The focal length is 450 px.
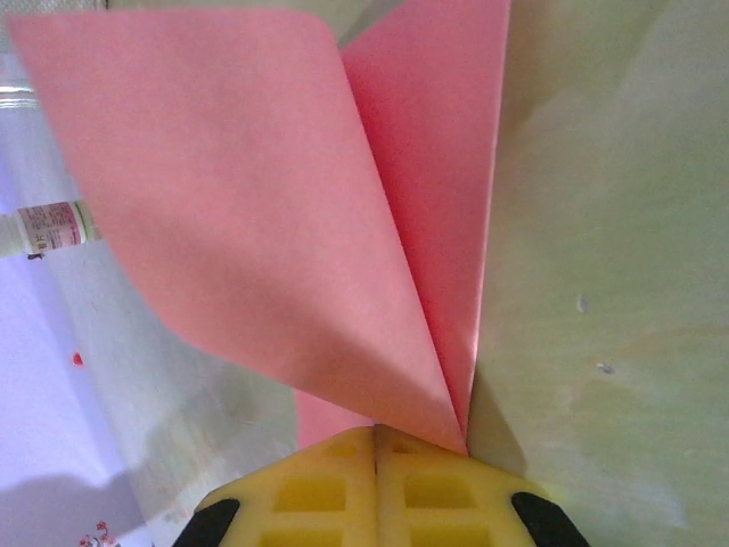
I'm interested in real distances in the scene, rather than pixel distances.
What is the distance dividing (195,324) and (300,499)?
0.133 feet

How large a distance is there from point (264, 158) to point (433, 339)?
41mm

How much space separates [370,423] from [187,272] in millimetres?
47

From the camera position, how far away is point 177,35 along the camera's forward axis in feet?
0.227

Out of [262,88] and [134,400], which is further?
[134,400]

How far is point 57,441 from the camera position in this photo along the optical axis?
63.8cm

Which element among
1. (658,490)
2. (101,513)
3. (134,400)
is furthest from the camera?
(101,513)

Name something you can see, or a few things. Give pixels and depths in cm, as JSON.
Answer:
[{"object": "pink paper", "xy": [263, 228], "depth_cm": 7.6}]

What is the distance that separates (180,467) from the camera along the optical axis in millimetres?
284

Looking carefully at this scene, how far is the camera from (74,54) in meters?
0.072

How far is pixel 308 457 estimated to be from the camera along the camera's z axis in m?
0.076

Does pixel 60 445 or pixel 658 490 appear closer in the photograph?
pixel 658 490

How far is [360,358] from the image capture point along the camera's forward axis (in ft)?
0.251

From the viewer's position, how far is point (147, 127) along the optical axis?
7.6 cm

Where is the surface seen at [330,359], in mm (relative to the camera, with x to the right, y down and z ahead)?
(-7, 15, 80)

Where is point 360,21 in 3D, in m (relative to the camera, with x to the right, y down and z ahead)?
(-0.001, -0.038, 0.066)

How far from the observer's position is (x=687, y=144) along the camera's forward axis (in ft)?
0.136
